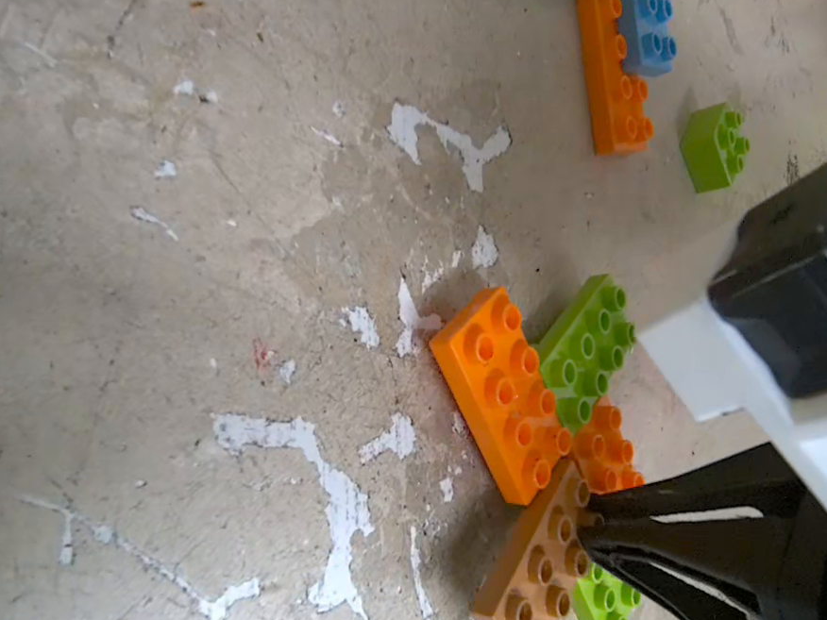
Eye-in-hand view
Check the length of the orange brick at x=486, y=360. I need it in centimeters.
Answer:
Roughly 6.4 centimetres.
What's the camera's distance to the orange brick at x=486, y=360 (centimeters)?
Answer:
Around 19.8 centimetres.
